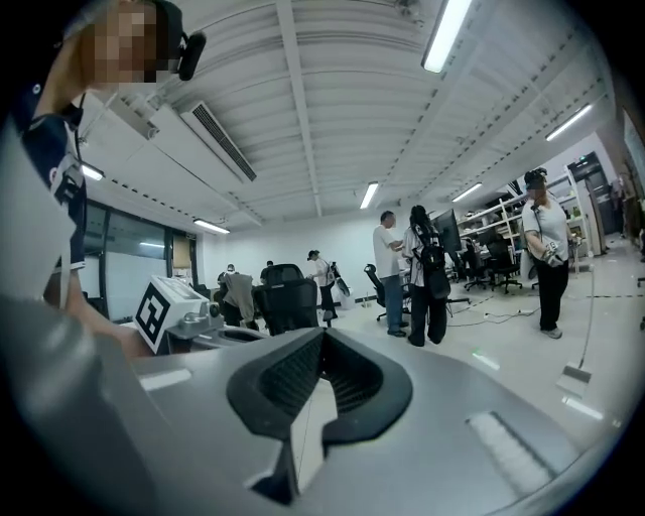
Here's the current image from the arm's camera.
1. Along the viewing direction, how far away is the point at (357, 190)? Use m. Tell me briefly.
About 3.56 metres.
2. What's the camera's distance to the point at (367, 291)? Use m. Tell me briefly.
Somewhere near 4.18 metres.
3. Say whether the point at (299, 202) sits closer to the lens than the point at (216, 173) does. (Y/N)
N
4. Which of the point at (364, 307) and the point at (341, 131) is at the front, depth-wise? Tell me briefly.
Looks like the point at (341, 131).
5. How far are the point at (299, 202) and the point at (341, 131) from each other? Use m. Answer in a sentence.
I get 2.14 metres.
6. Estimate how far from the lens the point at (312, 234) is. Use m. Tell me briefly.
4.35 metres.
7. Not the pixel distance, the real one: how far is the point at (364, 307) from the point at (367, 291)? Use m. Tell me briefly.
Roughly 0.69 metres.
